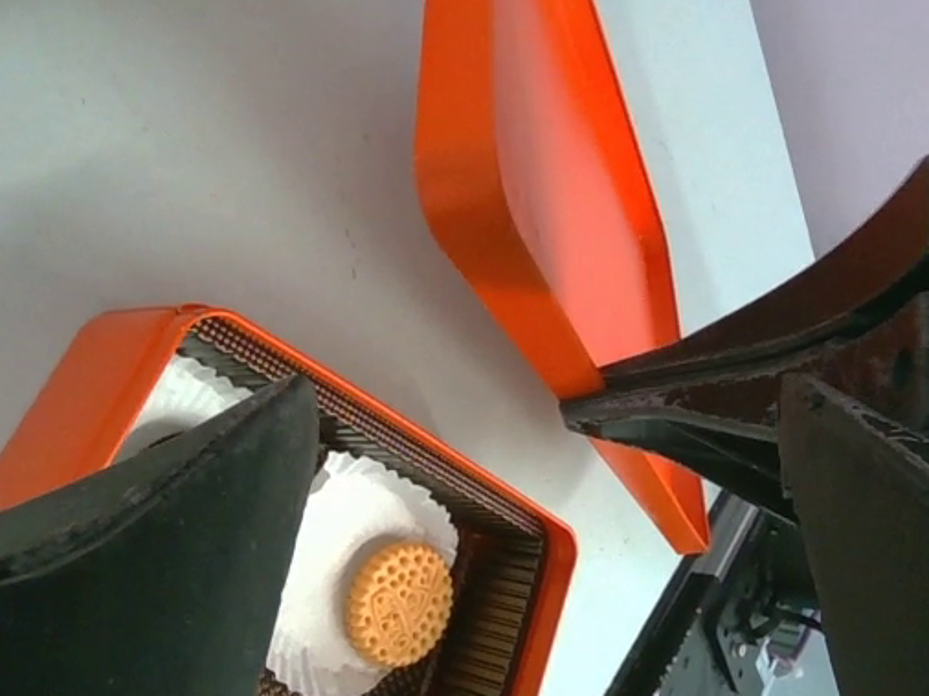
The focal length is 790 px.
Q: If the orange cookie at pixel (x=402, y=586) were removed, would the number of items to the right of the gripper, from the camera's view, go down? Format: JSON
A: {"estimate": "no"}
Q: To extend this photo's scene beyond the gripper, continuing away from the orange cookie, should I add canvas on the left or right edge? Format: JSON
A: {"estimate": "right"}
